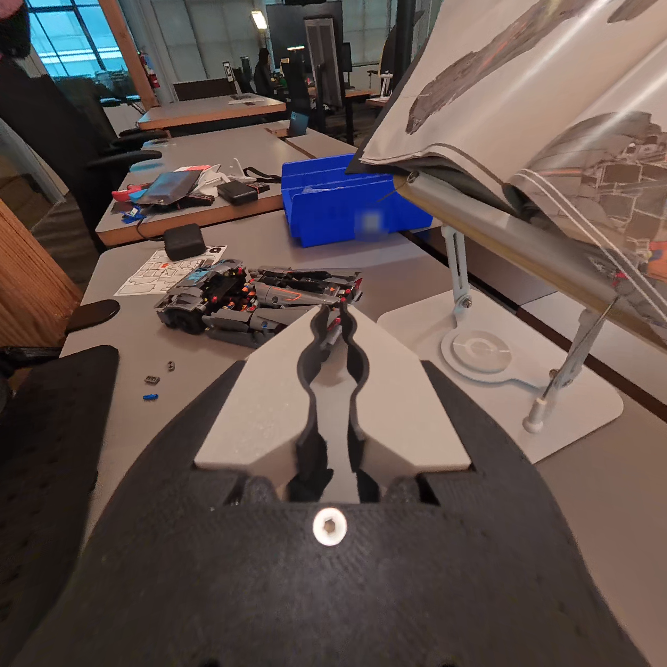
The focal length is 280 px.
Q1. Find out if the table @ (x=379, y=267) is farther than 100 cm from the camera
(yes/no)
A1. No

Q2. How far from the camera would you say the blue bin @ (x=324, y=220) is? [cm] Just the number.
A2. 51.0

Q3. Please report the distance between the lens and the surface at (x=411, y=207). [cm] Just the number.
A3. 52.8

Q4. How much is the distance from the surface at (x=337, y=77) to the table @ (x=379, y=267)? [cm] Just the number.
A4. 137.7

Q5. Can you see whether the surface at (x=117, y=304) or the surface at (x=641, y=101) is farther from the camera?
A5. surface at (x=117, y=304)

